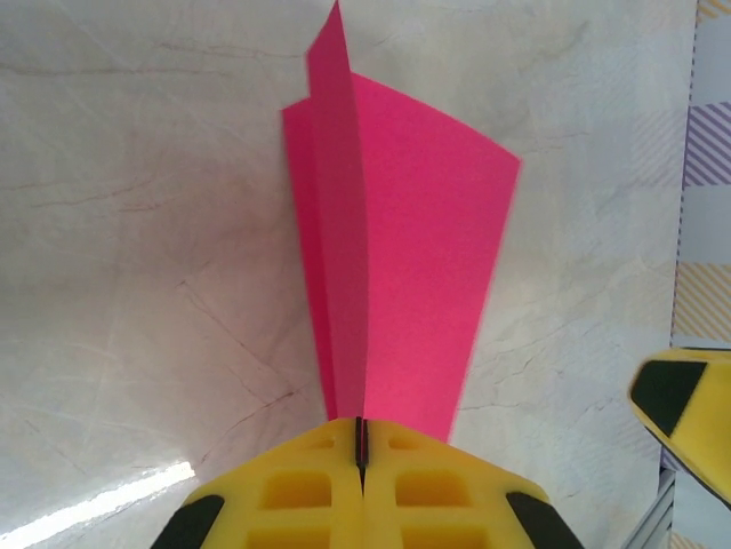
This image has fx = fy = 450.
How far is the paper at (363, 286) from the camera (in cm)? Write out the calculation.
Physical size ≈ 13.3 cm
Opposite edges: (332, 411), (412, 100)
Apparent size = √((412 − 332)² + (411 − 100)²) = 321 px
Distance = focal length × physical size / apparent size = 450 × 13.3 / 321 = 18.6 cm
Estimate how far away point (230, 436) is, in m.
0.15
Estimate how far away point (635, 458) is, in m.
0.45
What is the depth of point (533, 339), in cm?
28.3
